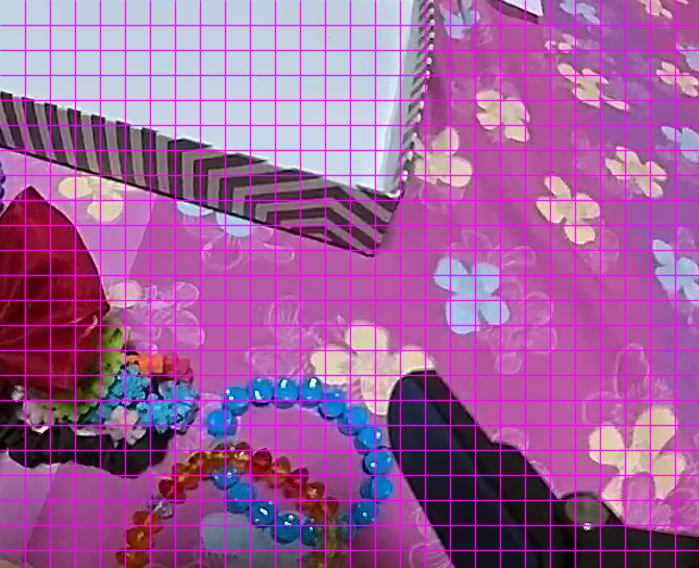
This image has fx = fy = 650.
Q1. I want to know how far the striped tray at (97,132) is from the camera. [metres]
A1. Around 0.237 m.

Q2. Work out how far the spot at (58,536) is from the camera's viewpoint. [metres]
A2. Around 0.179 m.

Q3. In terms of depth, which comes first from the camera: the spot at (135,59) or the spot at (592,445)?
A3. The spot at (592,445).

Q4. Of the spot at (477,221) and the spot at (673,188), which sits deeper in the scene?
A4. The spot at (673,188).

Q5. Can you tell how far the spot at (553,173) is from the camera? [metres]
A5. Around 0.328 m.

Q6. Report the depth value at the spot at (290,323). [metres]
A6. Around 0.245 m.

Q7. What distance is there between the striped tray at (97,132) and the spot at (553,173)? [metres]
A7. Around 0.230 m.

